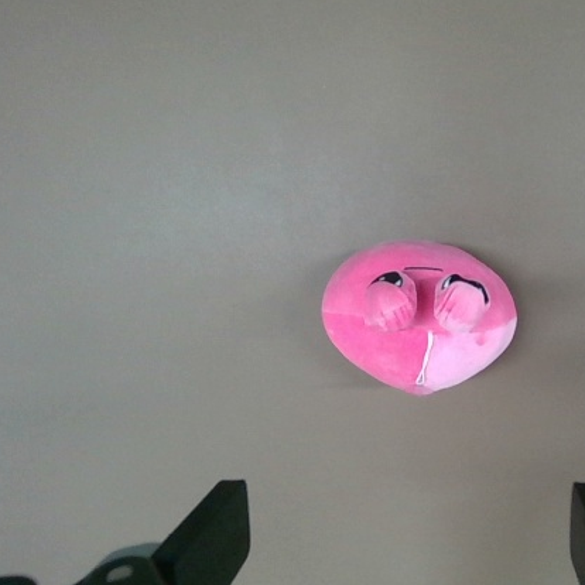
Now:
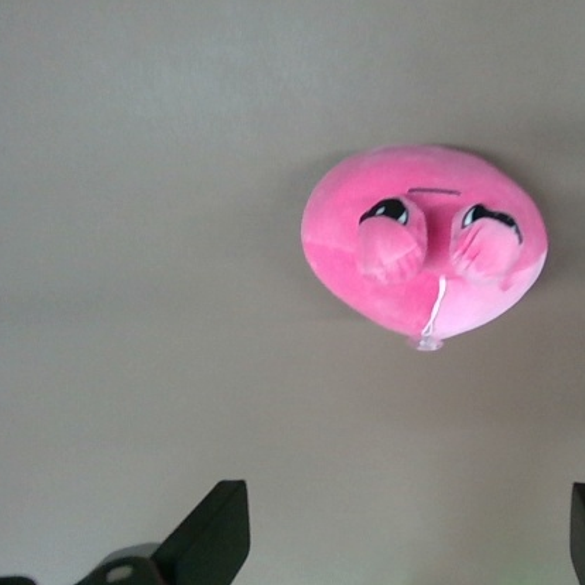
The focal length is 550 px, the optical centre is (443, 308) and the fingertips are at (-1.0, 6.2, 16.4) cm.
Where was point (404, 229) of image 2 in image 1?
[399, 290]
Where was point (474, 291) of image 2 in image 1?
[455, 342]
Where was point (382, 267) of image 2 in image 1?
[382, 317]
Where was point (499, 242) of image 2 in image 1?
[469, 297]
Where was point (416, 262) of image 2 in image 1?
[408, 314]
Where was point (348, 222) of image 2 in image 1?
[358, 294]
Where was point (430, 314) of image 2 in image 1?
[421, 364]
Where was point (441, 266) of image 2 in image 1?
[429, 323]
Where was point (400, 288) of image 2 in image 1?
[398, 342]
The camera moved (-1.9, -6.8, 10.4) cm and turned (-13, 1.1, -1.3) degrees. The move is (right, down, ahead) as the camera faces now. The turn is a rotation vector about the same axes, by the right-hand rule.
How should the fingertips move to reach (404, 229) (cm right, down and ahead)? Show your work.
In image 1: (399, 290)
Lens distortion: small
Corrected for the turn = (399, 290) rotated by (13, -1.1, 1.3) degrees = (389, 161)
Disparity in y = 161 - 229 = -68 px
Pixels from centre = 161 - 308 = -147 px
Depth = (focal length * move down - pixels from centre * move ahead) / disparity = (550 * (-6.8) - (-147) * 10.4) / (-68) = (-3740 - (-1528.8)) / (-68) = -2211.2 / (-68) = 32.5 cm
Right of the camera = (x - centre x) * depth / focal length = (404 - 443) * 32.5 / 550 = -2.3 cm
Down from the camera = (y - centre y) * depth / focal length = (229 - 308) * 32.5 / 550 = -4.7 cm
From the fingertips = (right, down, depth) - fingertips = (-2.3, -4.7, 32.5) - (-1.0, 6.2, 16.4) = (-1.3, -10.9, 16.1) cm
Between the fingers? no
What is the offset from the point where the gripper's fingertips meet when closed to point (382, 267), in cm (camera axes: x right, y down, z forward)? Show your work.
In image 1: (382, 317)
Lens distortion: small
Corrected for the turn = (382, 317) rotated by (13, -1.1, 1.3) degrees = (371, 189)
Disparity in y = 189 - 267 = -78 px
Pixels from centre = 189 - 308 = -119 px
Depth = (focal length * move down - pixels from centre * move ahead) / disparity = (550 * (-6.8) - (-119) * 10.4) / (-78) = (-3740 - (-1237.6)) / (-78) = -2502.4 / (-78) = 32.1 cm
Right of the camera = (x - centre x) * depth / focal length = (382 - 443) * 32.1 / 550 = -3.6 cm
Down from the camera = (y - centre y) * depth / focal length = (267 - 308) * 32.1 / 550 = -2.4 cm
From the fingertips = (right, down, depth) - fingertips = (-3.6, -2.4, 32.1) - (-1.0, 6.2, 16.4) = (-2.6, -8.6, 15.7) cm
Between the fingers? no
